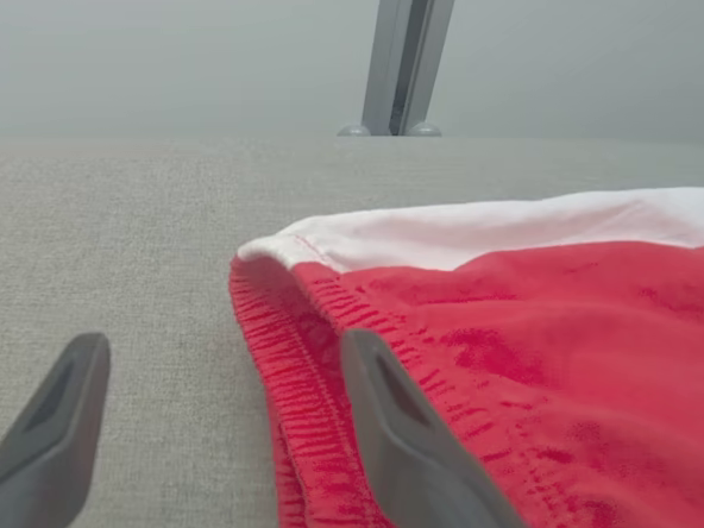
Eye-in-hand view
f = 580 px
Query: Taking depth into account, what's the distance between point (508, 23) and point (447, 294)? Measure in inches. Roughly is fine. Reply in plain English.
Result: approx 20 inches
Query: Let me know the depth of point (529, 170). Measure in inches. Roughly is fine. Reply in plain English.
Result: Its depth is about 13 inches.
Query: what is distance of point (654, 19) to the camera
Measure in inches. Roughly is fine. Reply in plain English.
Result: Around 25 inches.
